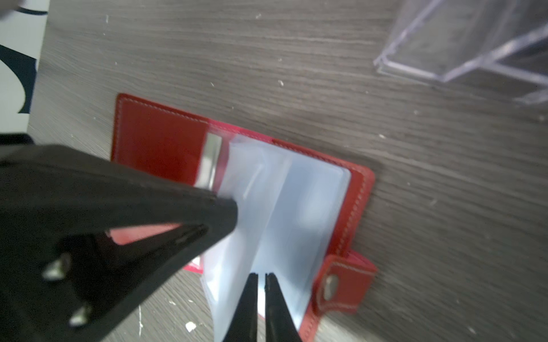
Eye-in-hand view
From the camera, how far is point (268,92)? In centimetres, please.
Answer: 13.0 cm
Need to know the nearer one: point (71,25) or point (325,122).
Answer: point (325,122)
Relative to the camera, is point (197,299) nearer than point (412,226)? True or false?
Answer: false
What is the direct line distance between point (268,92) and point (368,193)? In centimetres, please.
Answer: 8.6 cm
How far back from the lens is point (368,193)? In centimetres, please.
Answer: 9.9 cm
